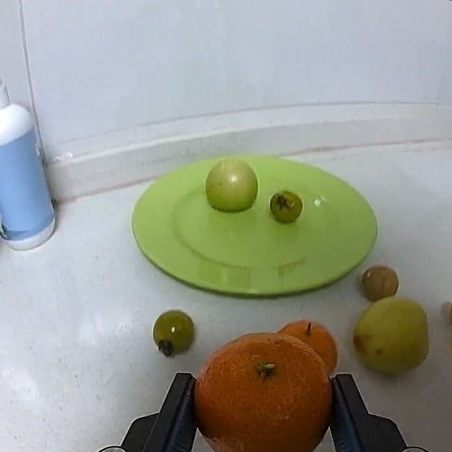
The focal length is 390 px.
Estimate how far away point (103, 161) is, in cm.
39.1
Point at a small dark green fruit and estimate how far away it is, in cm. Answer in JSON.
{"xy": [286, 205], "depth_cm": 35.0}
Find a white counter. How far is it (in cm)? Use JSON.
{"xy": [24, 394], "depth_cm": 22.0}
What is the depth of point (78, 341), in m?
0.26
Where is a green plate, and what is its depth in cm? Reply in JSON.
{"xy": [331, 259], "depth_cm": 31.5}
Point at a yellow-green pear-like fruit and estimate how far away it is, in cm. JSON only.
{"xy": [390, 335], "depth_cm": 22.5}
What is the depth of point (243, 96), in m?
0.43
